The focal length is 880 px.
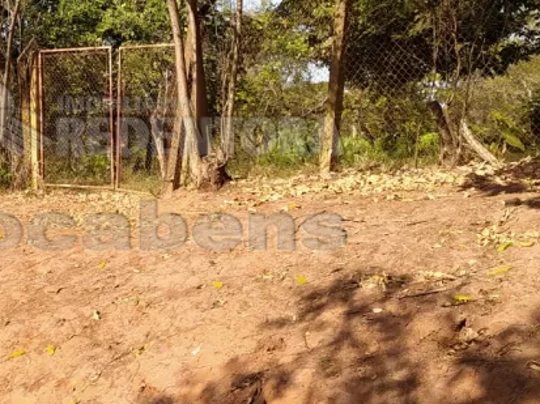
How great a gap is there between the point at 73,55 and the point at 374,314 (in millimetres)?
6630

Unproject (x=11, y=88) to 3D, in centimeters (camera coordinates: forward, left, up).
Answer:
(1164, 351, 155)

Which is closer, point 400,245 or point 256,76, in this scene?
point 400,245

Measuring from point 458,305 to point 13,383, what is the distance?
262 cm

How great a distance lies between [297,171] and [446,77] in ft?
5.07

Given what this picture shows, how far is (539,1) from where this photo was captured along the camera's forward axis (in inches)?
313

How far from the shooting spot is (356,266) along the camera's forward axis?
5.50 metres

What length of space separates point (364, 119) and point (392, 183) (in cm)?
116

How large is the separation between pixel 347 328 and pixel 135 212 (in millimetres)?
3356

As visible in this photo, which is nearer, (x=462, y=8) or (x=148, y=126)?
(x=462, y=8)

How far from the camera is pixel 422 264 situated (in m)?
5.35

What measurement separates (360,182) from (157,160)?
9.74 ft

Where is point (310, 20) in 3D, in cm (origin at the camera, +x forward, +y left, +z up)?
(884, -39, 181)

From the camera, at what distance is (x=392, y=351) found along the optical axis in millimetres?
4578

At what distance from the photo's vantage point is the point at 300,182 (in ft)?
25.7

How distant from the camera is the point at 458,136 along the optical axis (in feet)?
25.5

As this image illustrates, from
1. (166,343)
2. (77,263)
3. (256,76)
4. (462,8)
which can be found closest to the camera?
(166,343)

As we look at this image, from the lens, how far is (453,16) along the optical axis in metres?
7.86

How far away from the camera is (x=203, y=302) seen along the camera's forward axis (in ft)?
17.9

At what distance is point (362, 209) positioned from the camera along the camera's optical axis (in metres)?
6.70

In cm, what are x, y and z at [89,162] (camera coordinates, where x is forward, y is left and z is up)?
(989, 205, 44)

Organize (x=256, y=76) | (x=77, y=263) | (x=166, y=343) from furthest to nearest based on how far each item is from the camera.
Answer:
1. (x=256, y=76)
2. (x=77, y=263)
3. (x=166, y=343)
